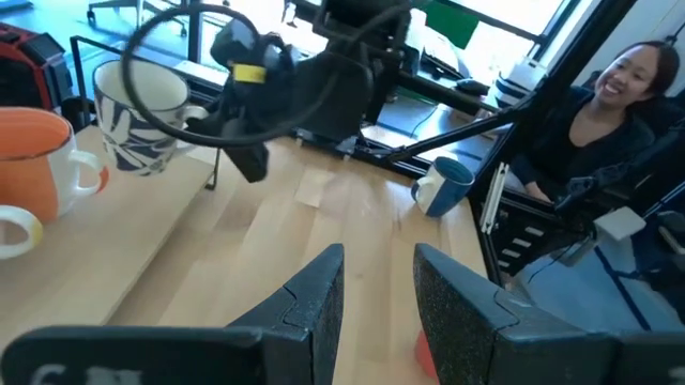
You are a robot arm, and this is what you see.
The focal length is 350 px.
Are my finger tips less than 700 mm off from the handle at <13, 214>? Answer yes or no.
Yes

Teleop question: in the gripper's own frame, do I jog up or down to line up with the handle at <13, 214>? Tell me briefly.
You'd move down.

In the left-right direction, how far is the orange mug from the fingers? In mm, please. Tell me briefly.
305 mm left, more or less.

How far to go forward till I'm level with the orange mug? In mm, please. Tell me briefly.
The orange mug is 225 mm ahead.

